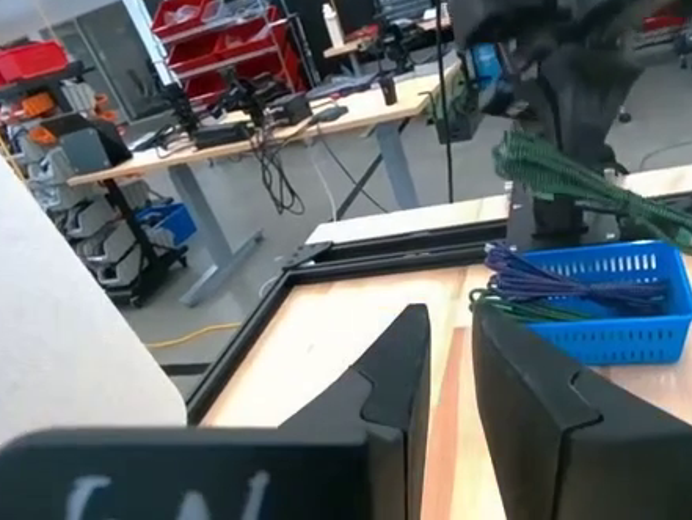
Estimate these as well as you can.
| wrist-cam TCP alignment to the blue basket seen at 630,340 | 16.4 centimeters to the right; 15.4 centimeters down |
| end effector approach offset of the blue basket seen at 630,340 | 25.3 centimeters |
